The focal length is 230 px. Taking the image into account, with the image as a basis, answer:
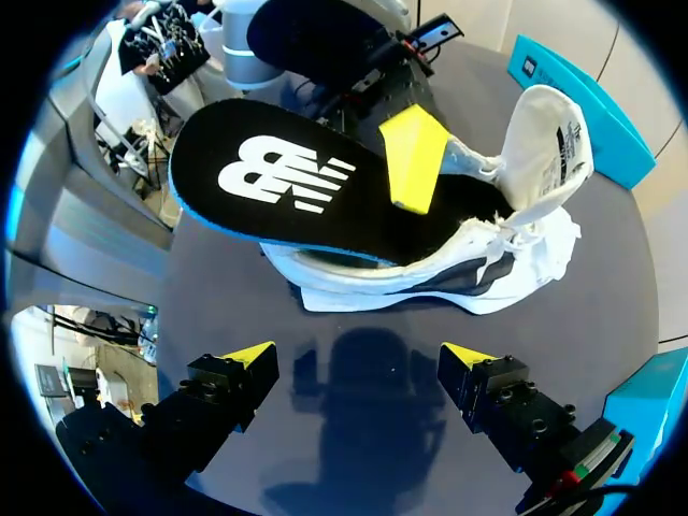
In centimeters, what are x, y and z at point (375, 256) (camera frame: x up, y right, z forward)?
(0.3, 0.7, 9.5)

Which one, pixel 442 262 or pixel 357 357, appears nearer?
pixel 442 262

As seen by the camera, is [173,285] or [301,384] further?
[173,285]

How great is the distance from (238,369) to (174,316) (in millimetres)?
238

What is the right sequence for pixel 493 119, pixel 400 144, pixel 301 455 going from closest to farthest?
pixel 400 144 → pixel 301 455 → pixel 493 119

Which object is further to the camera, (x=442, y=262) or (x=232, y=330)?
(x=232, y=330)

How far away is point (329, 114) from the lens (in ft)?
0.393

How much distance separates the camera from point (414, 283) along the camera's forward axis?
0.125 meters

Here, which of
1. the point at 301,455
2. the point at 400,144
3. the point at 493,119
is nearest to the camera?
the point at 400,144

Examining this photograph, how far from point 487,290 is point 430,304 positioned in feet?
0.184

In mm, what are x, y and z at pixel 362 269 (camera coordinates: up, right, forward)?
(-3, 2, 122)

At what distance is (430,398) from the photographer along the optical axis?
0.557 ft

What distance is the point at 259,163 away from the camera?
0.205 feet

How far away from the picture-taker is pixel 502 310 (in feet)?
0.611

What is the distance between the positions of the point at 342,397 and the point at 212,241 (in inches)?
8.95

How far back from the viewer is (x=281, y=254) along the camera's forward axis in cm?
11.6

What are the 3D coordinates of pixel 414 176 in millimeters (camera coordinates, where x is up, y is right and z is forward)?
(33, 21, 79)

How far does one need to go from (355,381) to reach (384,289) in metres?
0.102

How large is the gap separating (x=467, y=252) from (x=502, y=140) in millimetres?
282

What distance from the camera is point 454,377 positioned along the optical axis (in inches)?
3.47

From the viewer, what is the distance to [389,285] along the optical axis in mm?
126

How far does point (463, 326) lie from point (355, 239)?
0.506 feet

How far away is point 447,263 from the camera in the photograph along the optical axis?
108mm
